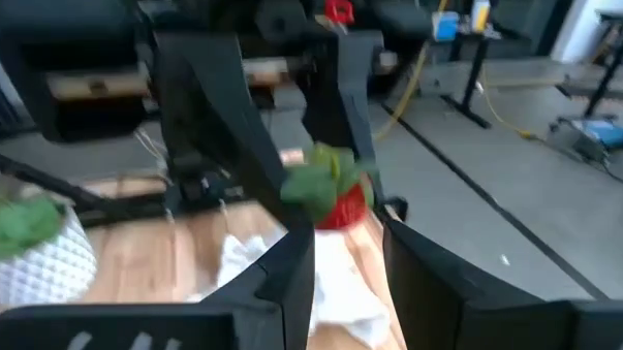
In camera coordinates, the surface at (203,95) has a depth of 13cm.
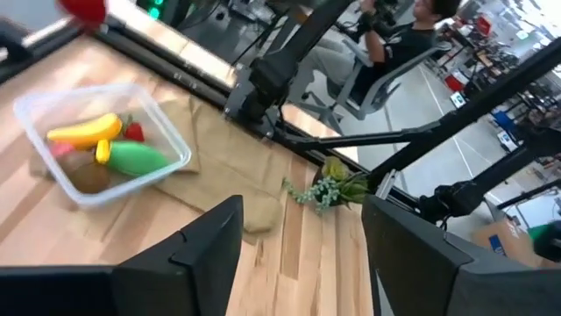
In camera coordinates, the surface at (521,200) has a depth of 369cm.
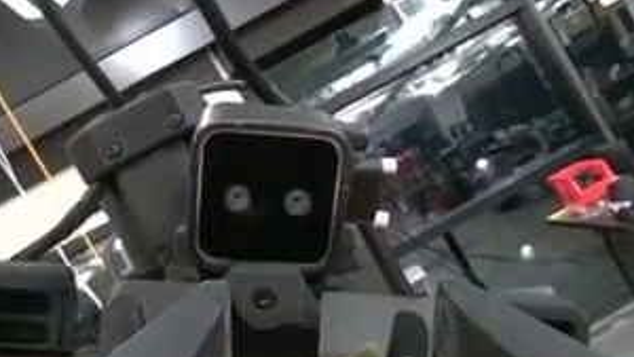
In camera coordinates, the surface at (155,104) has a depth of 22cm.
